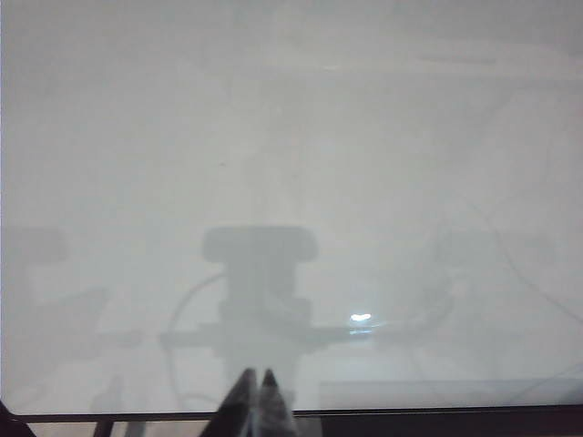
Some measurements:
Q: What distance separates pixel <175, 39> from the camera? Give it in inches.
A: 9.6
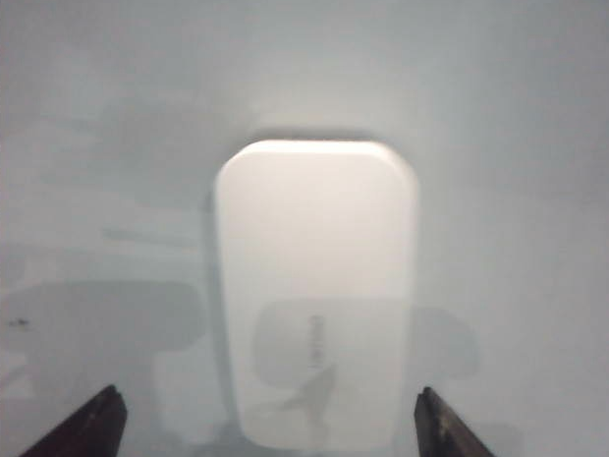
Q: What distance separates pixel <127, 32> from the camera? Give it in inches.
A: 5.7
